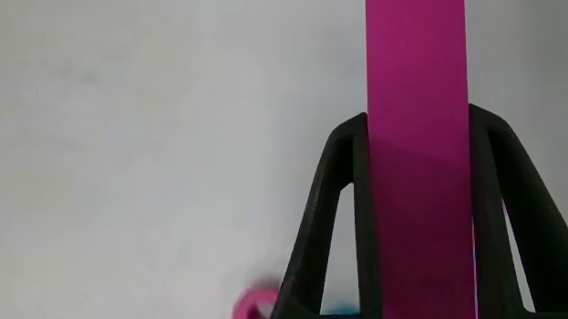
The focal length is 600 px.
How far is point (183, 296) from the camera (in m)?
0.18
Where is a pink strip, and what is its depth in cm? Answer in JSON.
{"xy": [415, 48], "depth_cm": 12.1}
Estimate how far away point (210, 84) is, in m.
0.18
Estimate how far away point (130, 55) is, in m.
0.18
